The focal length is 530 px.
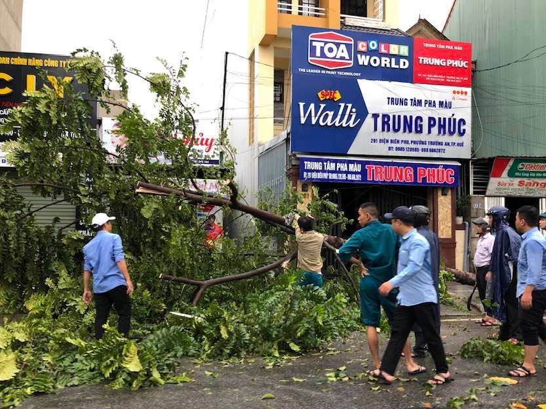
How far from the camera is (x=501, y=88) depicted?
17.7m

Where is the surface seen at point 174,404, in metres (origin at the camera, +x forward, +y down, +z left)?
(4.46, 1.68, 0.82)

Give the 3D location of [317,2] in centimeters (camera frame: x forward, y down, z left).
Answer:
(1909, -723, -160)

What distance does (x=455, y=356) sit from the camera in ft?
19.5

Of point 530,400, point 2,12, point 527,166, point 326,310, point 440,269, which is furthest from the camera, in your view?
point 2,12

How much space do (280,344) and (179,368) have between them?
1230 mm

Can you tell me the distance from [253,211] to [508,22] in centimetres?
1390

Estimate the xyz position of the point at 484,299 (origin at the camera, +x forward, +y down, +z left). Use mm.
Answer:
(7995, 1445, -3232)

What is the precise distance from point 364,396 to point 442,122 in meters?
12.0

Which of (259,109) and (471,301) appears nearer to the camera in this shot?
(471,301)

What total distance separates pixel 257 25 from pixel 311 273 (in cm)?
1267

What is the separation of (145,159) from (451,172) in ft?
32.2

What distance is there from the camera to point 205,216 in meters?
8.44

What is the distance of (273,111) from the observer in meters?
19.5

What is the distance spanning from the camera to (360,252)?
5204mm

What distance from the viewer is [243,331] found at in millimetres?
6125

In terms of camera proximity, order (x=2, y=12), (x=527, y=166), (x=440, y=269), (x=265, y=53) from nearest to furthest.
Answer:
(x=440, y=269), (x=527, y=166), (x=265, y=53), (x=2, y=12)

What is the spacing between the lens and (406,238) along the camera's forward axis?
4945 millimetres

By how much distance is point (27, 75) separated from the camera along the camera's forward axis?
16.2 metres

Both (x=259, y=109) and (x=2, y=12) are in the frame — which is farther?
(x=2, y=12)

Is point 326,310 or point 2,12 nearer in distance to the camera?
point 326,310

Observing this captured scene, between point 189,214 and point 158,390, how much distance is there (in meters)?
3.48

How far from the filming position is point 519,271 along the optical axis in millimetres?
5455
